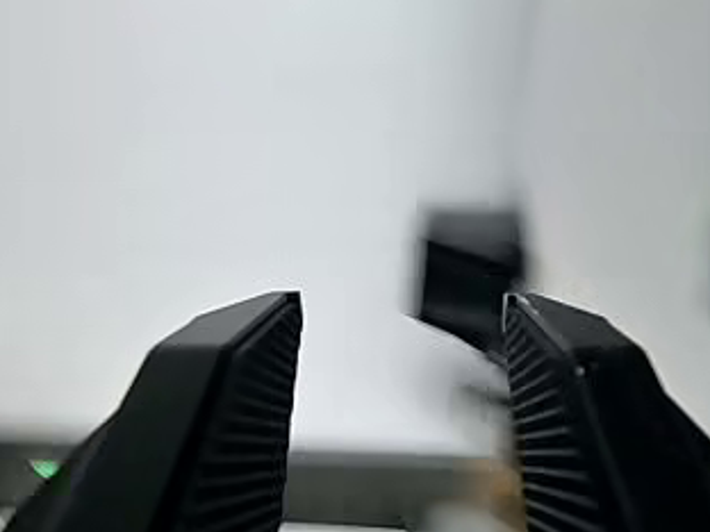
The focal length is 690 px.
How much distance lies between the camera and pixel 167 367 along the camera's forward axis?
0.07 metres

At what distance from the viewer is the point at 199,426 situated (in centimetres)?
6.6

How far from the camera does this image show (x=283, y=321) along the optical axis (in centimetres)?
8.8

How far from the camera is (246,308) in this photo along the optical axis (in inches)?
3.50

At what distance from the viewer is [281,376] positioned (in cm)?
8.5

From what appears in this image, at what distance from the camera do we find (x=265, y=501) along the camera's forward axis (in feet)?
0.24

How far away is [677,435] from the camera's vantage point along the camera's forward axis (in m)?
0.06

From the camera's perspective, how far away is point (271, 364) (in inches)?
3.24

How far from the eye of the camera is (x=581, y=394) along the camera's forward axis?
6.5 centimetres
